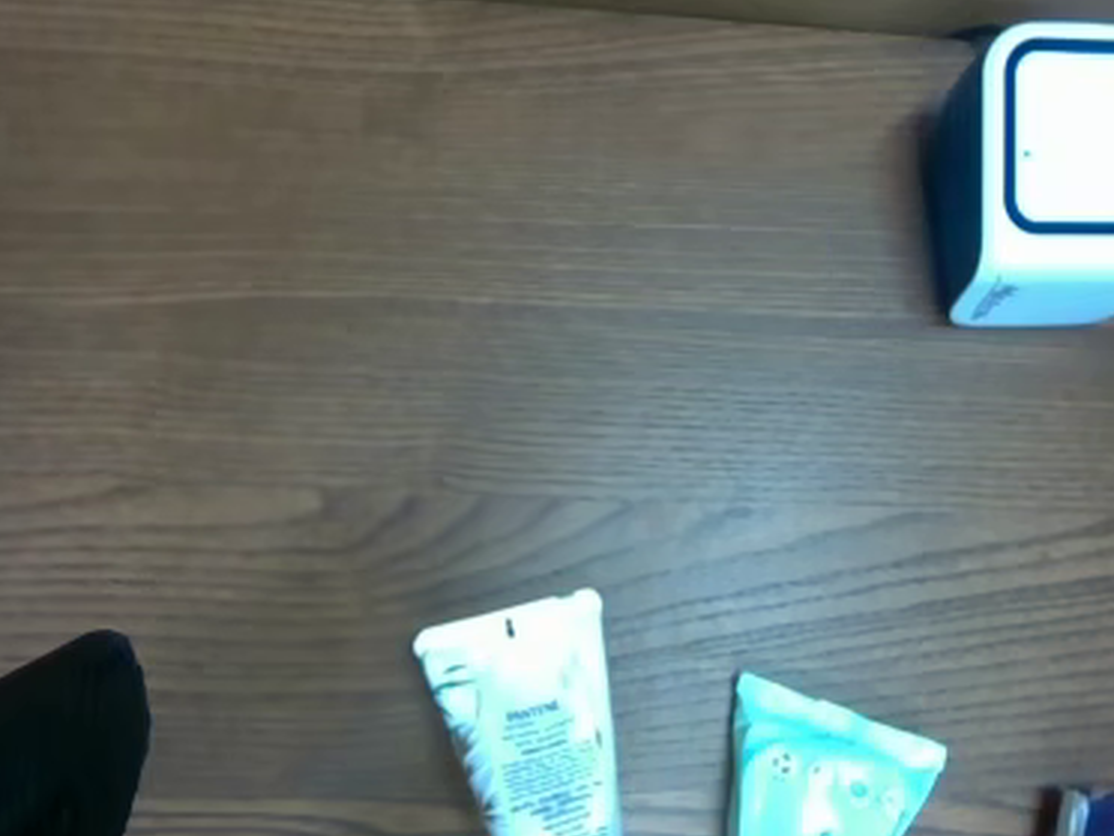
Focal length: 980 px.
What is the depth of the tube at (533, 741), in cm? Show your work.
Actual size ≈ 5.9 cm
Opposite edges: (460, 749), (612, 734)
Size in the image = √((612 − 460)² + (749 − 734)²) = 153 px
Distance from the camera = focal length × actual size ÷ size in the image = 980 × 5.9 ÷ 153 = 37.8 cm
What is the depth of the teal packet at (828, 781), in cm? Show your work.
Actual size ≈ 8.2 cm
Opposite edges: (734, 777), (932, 786)
Size in the image = √((932 − 734)² + (786 − 777)²) = 198 px
Distance from the camera = focal length × actual size ÷ size in the image = 980 × 8.2 ÷ 198 = 40.6 cm
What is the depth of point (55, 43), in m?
0.466
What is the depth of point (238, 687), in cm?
39.2
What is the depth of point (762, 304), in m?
0.470
